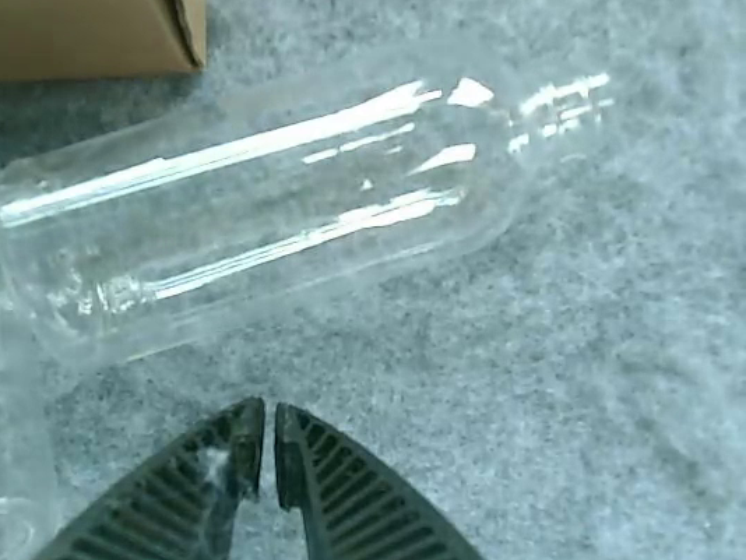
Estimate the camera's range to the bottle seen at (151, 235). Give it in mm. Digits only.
143
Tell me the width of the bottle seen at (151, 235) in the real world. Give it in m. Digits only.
0.048
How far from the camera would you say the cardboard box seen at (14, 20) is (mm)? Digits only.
118
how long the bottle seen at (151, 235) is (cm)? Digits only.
14.1
